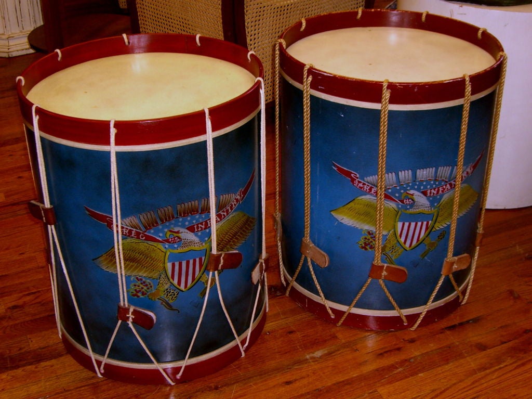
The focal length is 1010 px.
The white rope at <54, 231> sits 1.80 meters from the camera.
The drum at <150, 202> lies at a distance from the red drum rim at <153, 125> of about 0.14 meters.
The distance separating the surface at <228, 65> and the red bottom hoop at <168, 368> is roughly 0.58 meters.
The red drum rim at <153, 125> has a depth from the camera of 1.64 meters.
